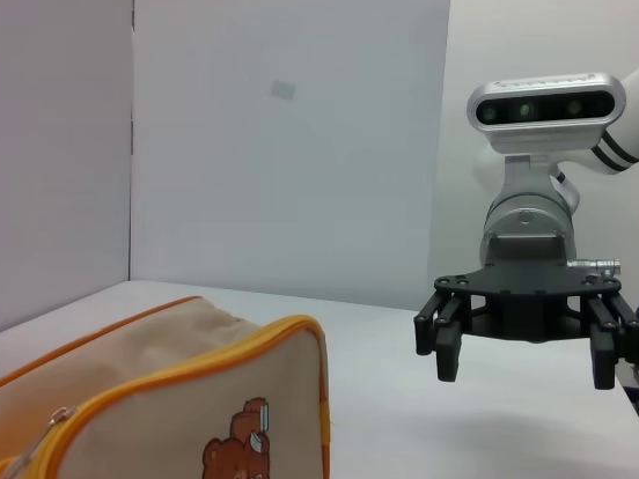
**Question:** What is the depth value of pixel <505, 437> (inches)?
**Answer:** 20.9 inches.

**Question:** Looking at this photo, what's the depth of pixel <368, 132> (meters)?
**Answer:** 0.865 meters.

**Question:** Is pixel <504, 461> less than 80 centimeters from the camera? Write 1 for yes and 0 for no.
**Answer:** 1

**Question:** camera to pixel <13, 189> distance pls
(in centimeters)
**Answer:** 71.4 centimeters.

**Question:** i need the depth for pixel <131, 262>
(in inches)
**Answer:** 37.0 inches.

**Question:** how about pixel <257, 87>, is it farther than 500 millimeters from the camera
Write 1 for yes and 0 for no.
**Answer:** 1

